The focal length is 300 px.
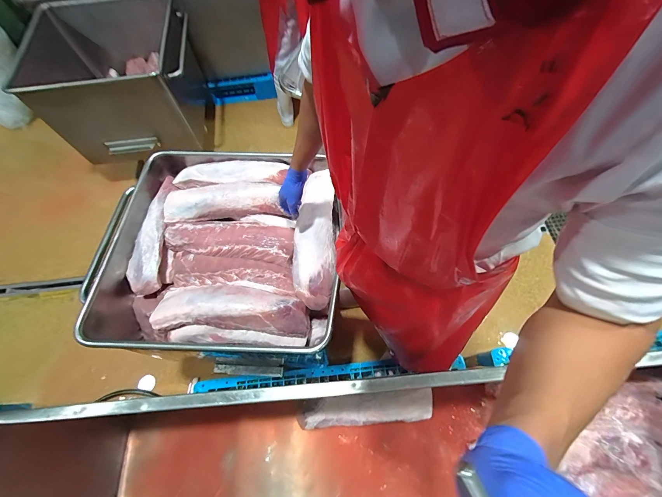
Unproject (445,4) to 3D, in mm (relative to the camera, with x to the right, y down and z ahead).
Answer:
(58, -124, 151)

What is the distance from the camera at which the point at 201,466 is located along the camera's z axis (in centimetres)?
105.6

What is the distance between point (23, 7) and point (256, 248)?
167.0 centimetres

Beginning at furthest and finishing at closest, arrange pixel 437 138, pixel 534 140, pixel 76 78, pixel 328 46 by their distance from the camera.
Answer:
pixel 76 78 → pixel 328 46 → pixel 437 138 → pixel 534 140

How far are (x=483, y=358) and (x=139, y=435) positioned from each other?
1.368 meters

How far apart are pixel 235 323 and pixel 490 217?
70.2cm

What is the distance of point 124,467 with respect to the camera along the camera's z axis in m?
1.027

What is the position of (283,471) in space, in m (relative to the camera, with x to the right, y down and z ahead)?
(-0.165, 0.772, 1.027)

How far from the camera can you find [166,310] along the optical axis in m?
0.810

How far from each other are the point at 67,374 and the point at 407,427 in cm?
148.3

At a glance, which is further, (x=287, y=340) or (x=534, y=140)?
(x=287, y=340)

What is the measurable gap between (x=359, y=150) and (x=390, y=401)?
1019 mm

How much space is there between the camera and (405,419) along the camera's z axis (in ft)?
3.482

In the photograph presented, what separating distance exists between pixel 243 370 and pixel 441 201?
1052mm

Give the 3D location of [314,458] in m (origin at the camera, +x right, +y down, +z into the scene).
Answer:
(-0.058, 0.739, 1.045)

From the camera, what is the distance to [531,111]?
17.2 cm

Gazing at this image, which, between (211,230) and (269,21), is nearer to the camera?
(211,230)

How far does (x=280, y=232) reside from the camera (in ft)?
3.003

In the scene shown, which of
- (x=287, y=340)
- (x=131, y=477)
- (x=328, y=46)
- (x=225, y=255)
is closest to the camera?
(x=328, y=46)

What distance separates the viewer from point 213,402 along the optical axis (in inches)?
25.67

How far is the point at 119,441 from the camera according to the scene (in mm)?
1022

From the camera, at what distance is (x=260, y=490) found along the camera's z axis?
100.5 cm

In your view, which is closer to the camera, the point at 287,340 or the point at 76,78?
the point at 287,340
